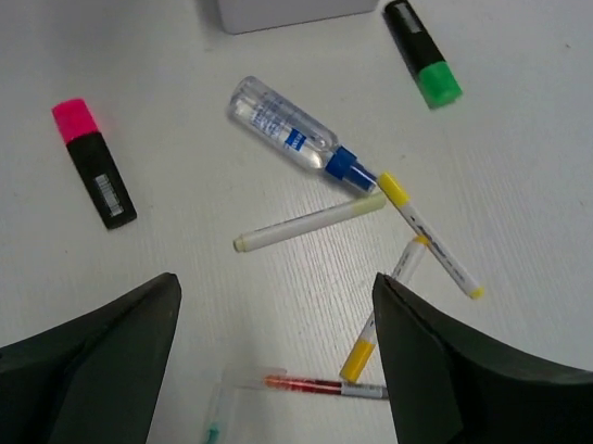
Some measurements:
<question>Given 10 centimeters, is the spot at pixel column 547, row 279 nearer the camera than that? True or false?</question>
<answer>False.</answer>
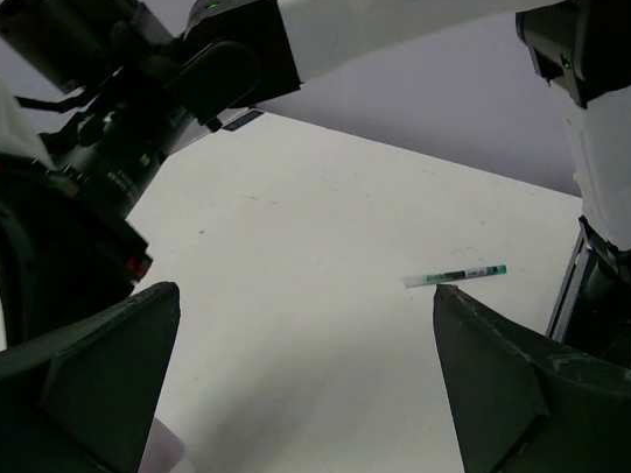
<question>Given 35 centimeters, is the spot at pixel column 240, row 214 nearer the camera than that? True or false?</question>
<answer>False.</answer>
